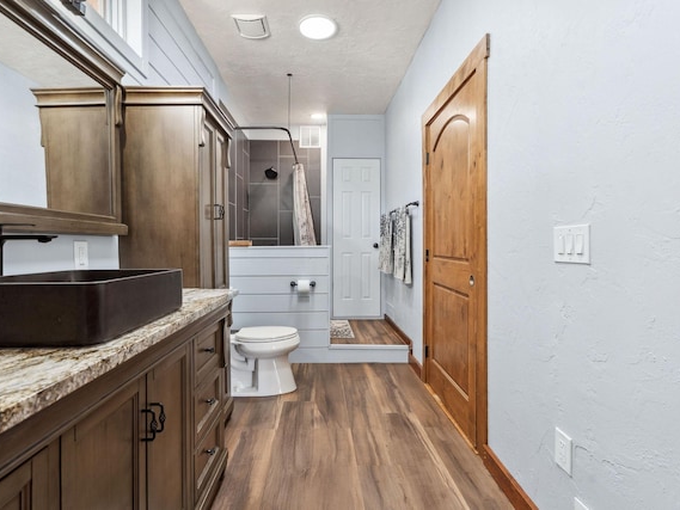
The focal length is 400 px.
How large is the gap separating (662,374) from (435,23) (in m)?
2.52

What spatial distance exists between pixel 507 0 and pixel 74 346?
1968mm

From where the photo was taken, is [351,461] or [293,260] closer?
[351,461]

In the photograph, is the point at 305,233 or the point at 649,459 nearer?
the point at 649,459

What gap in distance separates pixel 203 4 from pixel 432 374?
9.46 feet

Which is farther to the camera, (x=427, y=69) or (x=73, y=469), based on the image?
(x=427, y=69)

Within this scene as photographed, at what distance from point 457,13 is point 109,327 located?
240 cm

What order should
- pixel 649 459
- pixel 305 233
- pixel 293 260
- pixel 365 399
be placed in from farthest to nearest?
pixel 305 233
pixel 293 260
pixel 365 399
pixel 649 459

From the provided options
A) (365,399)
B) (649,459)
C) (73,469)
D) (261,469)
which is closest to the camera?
(73,469)

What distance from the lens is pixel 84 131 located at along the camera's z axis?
59.9 inches

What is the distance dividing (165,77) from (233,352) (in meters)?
1.89

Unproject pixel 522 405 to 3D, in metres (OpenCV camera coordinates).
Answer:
(0.71, 0.59, 1.56)

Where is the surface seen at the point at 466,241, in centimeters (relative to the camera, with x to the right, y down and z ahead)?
(68, -7, 215)

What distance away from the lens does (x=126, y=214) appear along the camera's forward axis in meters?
1.78

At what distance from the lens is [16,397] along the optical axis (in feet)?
1.67

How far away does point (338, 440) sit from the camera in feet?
6.96

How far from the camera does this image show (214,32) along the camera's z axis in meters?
2.83

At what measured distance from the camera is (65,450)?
0.64 meters

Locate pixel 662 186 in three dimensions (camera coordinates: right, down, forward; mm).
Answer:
(727, -154, 914)

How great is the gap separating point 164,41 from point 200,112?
85 centimetres

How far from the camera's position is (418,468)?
73.2 inches

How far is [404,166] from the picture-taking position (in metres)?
3.68

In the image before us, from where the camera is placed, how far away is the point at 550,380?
138 cm
